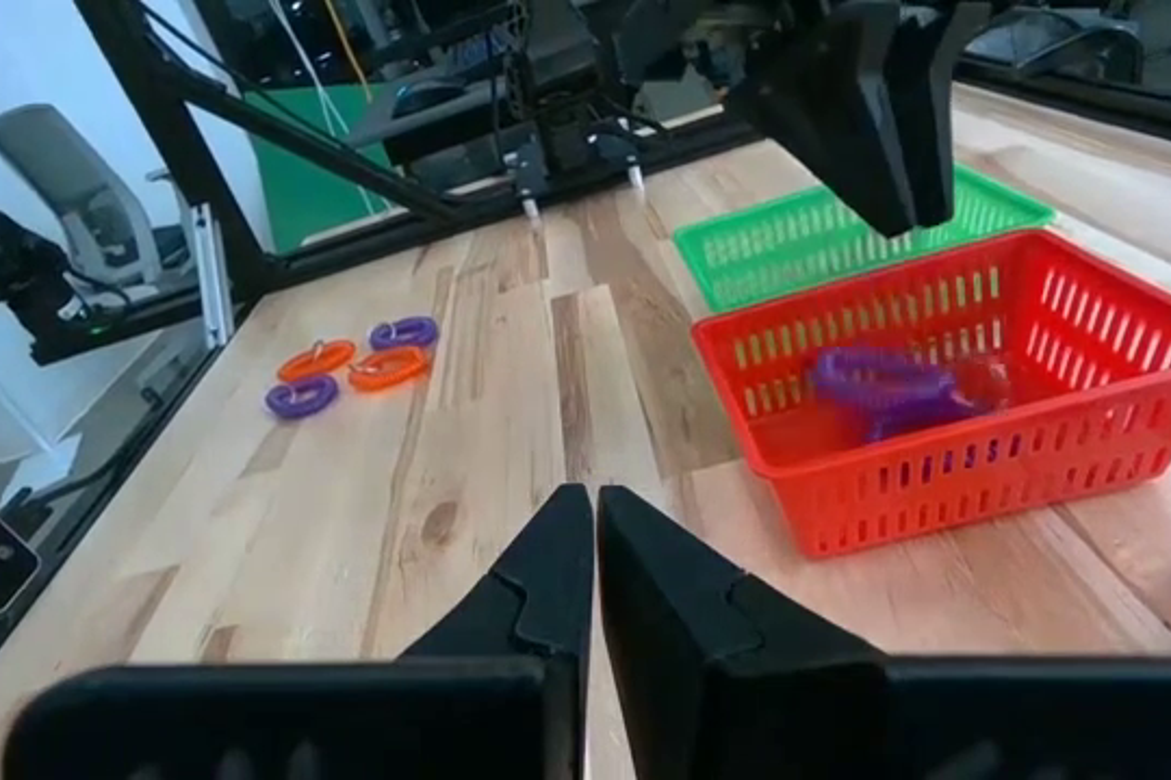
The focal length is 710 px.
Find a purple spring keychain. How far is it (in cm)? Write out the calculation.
Position in the image: (302, 397)
Opposite edges: (268, 407), (337, 388)
Span in the image = sqrt((337 - 268)^2 + (407 - 388)^2) = 72 px
True span: about 5.5 cm
Distance = focal length * true span / span in the image = 710 * 5.5 / 72 = 54.2 cm
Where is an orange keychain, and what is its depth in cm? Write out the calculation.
Position in the image: (389, 367)
Opposite edges: (351, 380), (425, 355)
Span in the image = sqrt((425 - 351)^2 + (380 - 355)^2) = 78 px
True span: about 5.7 cm
Distance = focal length * true span / span in the image = 710 * 5.7 / 78 = 51.9 cm
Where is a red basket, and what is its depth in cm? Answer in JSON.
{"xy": [1102, 345], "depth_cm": 26.7}
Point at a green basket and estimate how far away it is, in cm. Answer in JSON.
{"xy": [790, 245], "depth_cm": 40.0}
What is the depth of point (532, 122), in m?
0.683
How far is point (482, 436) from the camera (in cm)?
40.7
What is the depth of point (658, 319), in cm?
45.8
